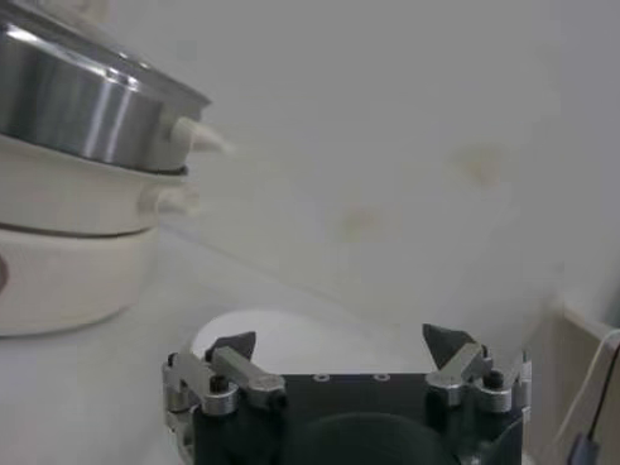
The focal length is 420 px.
What's the depth of the steamer at <35, 204> in this frame (centimetres)? Digits only.
Answer:
27.8
Which one is deeper in the image, the point at <25, 77> or the white plate at <296, 339>?
Answer:
white plate at <296, 339>
Is the point at <370, 257> nearer the camera than the white table at <56, 392>, or is it the reverse?
Answer:
white table at <56, 392>
